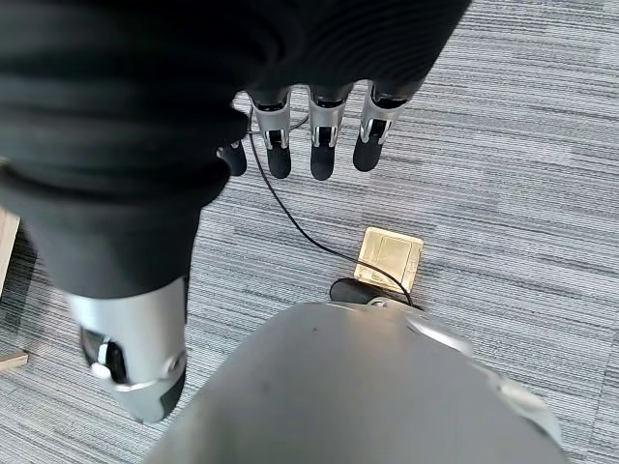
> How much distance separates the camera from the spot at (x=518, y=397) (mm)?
Approximately 150 millimetres.
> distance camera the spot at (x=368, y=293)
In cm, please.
It's about 55.1 centimetres away.
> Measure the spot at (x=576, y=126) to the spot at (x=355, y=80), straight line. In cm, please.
Around 67.0 centimetres.
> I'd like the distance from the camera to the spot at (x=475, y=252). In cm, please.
54.9 centimetres.
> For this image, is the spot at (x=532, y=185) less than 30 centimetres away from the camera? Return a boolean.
False
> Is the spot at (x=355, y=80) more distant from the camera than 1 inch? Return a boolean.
True
